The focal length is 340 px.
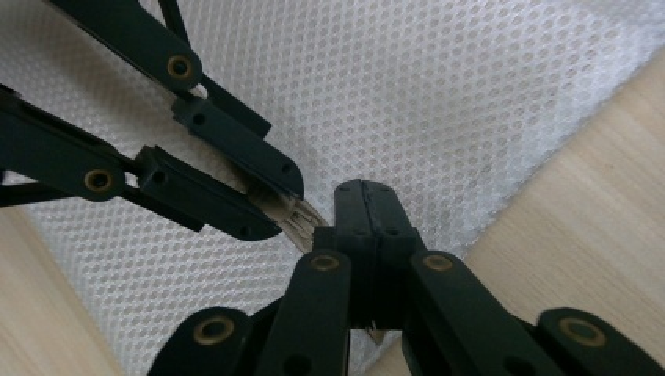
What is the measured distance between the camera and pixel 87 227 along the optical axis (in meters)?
0.131

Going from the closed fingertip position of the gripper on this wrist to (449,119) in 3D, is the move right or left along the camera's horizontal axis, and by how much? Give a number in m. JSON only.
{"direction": "right", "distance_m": 0.030}

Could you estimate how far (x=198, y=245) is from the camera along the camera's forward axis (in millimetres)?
122

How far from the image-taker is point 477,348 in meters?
0.047

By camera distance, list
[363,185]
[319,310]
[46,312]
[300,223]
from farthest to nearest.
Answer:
[46,312] → [300,223] → [363,185] → [319,310]

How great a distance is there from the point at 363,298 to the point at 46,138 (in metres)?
0.068

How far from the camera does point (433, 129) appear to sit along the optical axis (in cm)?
11.3

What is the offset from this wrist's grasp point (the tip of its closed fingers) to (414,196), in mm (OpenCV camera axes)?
(18, -4, -2)

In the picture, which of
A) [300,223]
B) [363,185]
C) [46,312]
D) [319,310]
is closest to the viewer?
[319,310]

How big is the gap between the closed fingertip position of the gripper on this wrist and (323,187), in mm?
14

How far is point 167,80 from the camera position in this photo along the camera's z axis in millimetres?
75

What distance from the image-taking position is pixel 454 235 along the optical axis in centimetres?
10.7

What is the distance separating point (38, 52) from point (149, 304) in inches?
4.49

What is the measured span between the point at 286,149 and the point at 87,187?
0.201 feet

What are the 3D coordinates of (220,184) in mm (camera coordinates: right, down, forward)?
(-30, -1, 92)

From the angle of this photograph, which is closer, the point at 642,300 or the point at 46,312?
the point at 642,300

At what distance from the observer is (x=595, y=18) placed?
0.353 feet

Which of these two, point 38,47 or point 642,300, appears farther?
point 38,47

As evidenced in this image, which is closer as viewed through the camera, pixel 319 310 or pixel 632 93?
pixel 319 310

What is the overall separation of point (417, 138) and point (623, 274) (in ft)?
0.247

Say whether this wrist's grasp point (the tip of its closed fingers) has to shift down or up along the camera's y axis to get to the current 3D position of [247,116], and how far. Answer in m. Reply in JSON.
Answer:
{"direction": "up", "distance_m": 0.027}

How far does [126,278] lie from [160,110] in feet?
0.211

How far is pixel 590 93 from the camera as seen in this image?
10.5 cm

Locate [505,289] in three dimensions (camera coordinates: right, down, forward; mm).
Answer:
(56, 32, 108)

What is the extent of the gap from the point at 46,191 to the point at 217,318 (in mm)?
52

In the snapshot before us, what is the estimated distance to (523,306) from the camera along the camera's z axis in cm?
10.7

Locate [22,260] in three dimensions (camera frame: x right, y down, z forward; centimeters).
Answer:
(-12.5, 3.0, 13.7)
